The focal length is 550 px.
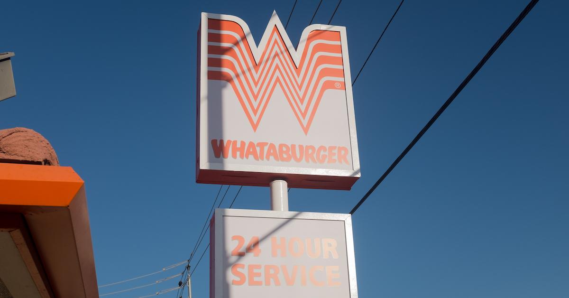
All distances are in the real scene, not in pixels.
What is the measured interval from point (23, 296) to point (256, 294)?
208cm

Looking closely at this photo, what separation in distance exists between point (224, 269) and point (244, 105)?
1843 millimetres

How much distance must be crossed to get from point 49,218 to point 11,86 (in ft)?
3.44

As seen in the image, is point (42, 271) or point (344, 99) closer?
point (42, 271)

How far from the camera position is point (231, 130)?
5.86 m

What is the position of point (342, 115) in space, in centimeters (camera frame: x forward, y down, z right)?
(632, -39, 67)

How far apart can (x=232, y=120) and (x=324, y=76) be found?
4.33 ft

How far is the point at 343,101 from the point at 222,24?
170 cm

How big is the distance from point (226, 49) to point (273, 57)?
572 mm

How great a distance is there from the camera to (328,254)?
218 inches

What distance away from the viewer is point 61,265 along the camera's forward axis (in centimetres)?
362

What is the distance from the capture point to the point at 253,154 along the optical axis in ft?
19.1

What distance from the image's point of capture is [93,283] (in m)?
4.07

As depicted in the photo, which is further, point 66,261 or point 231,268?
point 231,268

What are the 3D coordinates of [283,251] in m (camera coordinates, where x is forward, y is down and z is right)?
(5.43, 1.02, -0.01)

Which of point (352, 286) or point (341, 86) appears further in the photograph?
point (341, 86)

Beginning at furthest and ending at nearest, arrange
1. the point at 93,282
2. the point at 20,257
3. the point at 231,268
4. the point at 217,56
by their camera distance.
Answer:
the point at 217,56 → the point at 231,268 → the point at 93,282 → the point at 20,257

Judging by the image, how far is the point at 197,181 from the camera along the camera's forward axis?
5.82 meters

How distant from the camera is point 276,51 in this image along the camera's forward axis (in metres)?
6.58

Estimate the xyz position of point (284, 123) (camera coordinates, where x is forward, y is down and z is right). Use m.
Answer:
(6.10, -0.28, 0.00)

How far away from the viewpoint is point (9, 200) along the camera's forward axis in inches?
117

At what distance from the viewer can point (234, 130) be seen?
5871 millimetres

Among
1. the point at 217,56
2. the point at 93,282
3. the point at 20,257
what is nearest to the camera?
the point at 20,257
